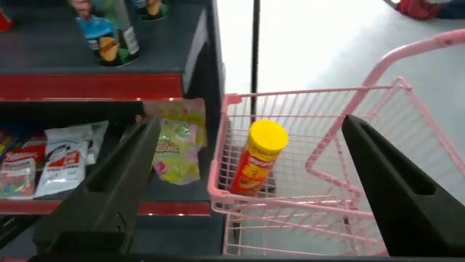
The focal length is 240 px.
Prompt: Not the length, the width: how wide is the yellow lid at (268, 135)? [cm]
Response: My estimate is 6.7 cm.

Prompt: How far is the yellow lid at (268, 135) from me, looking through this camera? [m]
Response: Around 0.407 m.

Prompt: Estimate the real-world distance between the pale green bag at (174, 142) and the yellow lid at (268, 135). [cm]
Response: 29.1 cm

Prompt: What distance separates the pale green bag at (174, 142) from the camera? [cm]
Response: Around 60.8 cm.

